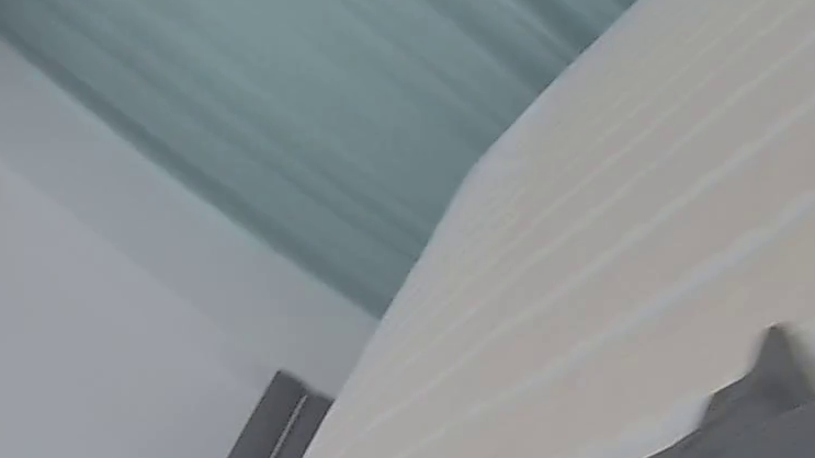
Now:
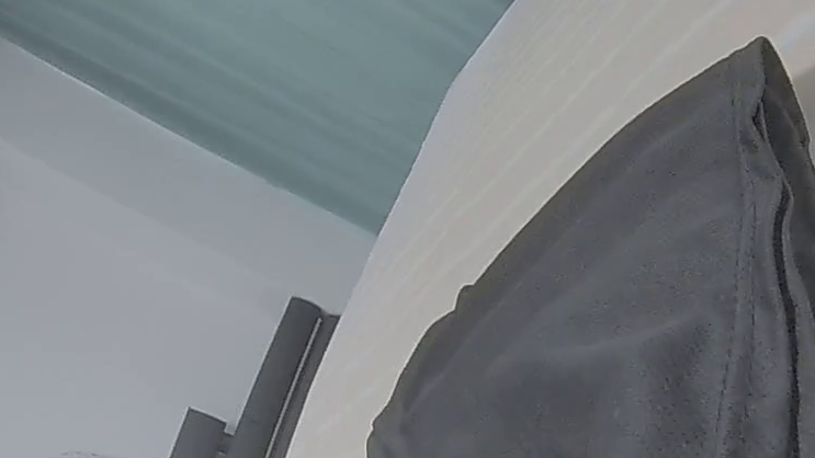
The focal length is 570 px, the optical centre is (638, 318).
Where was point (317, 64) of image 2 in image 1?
[334, 131]
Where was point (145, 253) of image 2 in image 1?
[132, 303]
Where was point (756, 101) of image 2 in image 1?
moved
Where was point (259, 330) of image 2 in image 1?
[239, 402]
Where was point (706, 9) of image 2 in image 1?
out of view
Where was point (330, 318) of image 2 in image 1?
[319, 400]
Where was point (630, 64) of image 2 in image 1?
[786, 170]
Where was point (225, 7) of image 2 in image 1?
[246, 60]
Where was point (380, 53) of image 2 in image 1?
[399, 128]
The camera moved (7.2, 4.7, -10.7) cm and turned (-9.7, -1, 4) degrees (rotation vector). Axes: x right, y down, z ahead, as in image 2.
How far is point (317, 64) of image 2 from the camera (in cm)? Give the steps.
Same point in image 1: (334, 131)
Lens distortion: too large to triangulate
Depth by eye ≈ 180.2 cm
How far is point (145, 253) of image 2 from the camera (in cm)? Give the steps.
Same point in image 1: (132, 303)
Lens distortion: too large to triangulate
Depth by eye ≈ 207.0 cm
